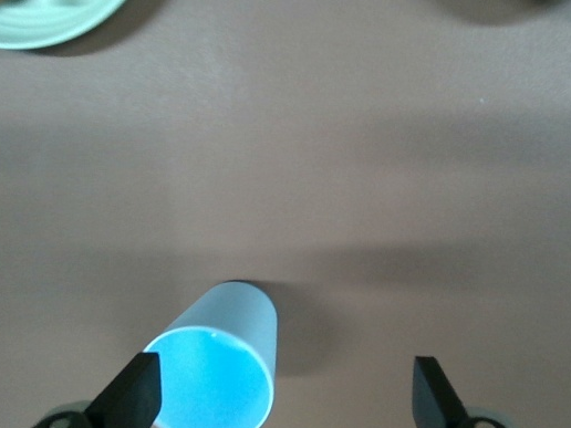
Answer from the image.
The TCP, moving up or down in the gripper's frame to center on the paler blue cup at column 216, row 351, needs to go 4.8cm down.
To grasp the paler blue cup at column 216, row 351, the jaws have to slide left.
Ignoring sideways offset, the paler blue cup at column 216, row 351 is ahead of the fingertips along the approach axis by 14.3cm.
